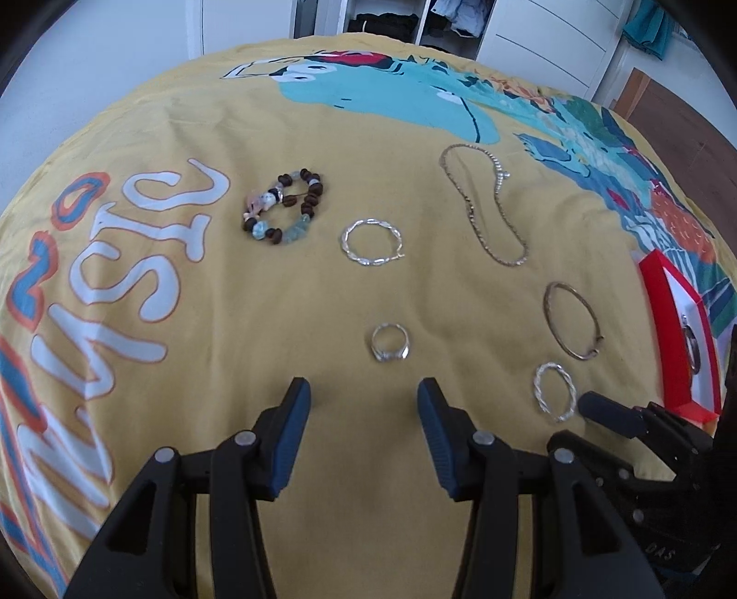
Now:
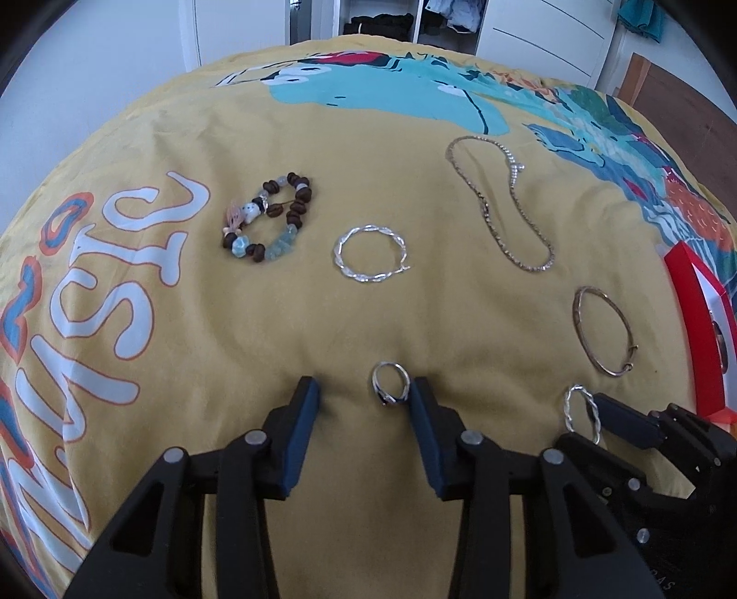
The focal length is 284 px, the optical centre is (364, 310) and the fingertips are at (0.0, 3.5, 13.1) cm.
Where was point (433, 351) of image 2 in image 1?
[422, 323]
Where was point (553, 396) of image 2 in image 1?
[525, 369]
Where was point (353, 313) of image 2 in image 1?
[357, 289]
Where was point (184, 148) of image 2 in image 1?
[202, 138]
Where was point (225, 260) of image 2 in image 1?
[245, 241]
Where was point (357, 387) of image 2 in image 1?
[359, 348]
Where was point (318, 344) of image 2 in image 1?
[327, 314]
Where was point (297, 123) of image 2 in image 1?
[308, 123]
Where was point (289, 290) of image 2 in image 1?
[303, 268]
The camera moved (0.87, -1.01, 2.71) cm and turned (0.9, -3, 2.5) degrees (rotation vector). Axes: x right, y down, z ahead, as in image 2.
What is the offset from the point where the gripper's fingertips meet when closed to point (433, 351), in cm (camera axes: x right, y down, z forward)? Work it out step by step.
Same point in image 1: (422, 323)
Lens distortion: small
Corrected for the turn = (422, 323) rotated by (-0.9, 3, -2.5) degrees = (438, 325)
Parallax in y = 325 - 351 = -26 px
Pixels from centre = 325 - 310 = 15 px
Depth = (focal length * move down - pixels from centre * move ahead) / parallax = (284 * (-1.01) - 15 * 2.71) / (-26) = (-286.84 - 40.65) / (-26) = -327.49 / (-26) = 12.6 cm
Right of the camera = (x - centre x) * depth / focal length = (433 - 364) * 12.6 / 284 = 3.1 cm
Down from the camera = (y - centre y) * depth / focal length = (351 - 310) * 12.6 / 284 = 1.8 cm
Offset = (right, down, depth) - fingertips = (3.1, 1.8, 12.6) - (0.0, 3.5, 13.1) = (3.1, -1.7, -0.5) cm
If I closed now, would that point be between the fingertips? maybe
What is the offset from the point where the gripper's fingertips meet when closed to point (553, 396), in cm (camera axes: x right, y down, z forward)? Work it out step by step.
Same point in image 1: (525, 369)
Lens distortion: too large to triangulate
Estimated depth ~ 11.2 cm
Right of the camera ~ 9.3 cm
Down from the camera ~ 4.2 cm
Offset = (right, down, depth) - fingertips = (9.3, 4.2, 11.2) - (0.0, 3.5, 13.1) = (9.3, 0.7, -1.9) cm
If I closed now, would that point be between the fingertips? no
